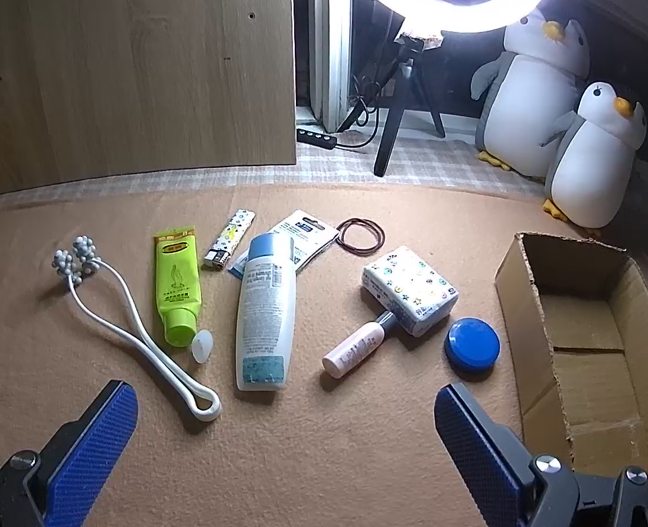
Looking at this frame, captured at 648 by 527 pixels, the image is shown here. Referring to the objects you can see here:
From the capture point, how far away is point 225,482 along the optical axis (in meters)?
0.214

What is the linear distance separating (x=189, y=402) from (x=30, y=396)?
16.7cm

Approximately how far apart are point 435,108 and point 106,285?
516mm

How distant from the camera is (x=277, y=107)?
1.441 ft

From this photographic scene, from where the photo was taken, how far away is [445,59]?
51.3 centimetres

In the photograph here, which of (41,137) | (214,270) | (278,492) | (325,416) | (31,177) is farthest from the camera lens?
(31,177)

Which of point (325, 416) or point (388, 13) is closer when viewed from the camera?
point (325, 416)

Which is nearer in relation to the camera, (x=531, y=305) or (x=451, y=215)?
(x=531, y=305)

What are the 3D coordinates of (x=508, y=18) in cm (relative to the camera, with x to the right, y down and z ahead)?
(21.8, -27.9, 30.8)

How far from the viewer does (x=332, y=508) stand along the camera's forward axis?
206mm

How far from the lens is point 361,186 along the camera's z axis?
0.452 meters

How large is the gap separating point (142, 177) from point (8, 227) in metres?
0.230

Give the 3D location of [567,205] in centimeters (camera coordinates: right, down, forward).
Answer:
(33.4, -8.2, 41.5)

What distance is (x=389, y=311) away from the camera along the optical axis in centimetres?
30.5

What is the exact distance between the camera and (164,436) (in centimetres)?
23.2

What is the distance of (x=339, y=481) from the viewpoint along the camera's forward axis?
220mm

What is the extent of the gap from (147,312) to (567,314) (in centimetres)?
42.1
